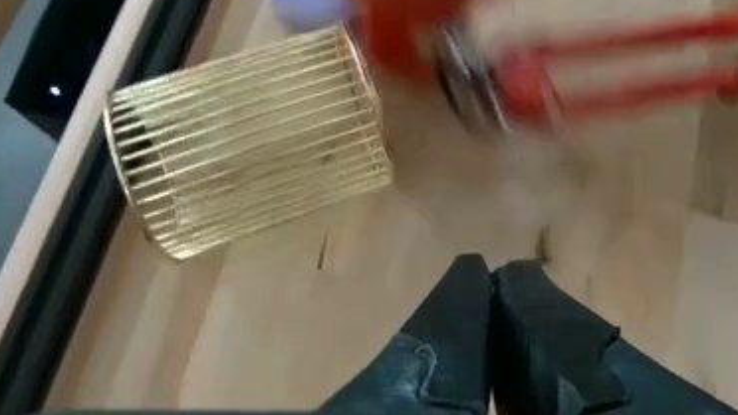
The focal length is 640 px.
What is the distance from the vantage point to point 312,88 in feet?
1.094

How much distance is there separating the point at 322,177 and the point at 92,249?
109mm

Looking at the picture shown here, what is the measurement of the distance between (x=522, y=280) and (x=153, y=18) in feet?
0.977

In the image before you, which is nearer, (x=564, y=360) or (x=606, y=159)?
(x=564, y=360)

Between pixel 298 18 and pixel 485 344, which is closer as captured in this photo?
pixel 485 344

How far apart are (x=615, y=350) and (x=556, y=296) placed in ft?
0.053

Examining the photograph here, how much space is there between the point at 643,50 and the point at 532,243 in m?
0.127

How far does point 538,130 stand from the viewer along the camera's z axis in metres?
0.325

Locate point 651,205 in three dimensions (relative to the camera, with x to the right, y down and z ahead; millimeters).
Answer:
(143, -1, 312)

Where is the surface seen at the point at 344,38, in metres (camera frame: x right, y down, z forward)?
(-0.013, -0.088, 0.335)

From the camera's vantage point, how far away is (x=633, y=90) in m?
0.328

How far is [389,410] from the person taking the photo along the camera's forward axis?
59 millimetres

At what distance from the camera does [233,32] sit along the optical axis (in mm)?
344

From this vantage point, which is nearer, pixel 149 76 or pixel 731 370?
pixel 731 370

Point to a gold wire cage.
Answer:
[252,139]

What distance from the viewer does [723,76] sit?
1.074ft

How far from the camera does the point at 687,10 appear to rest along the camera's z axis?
0.340 meters

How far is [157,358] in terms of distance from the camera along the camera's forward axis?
0.992ft
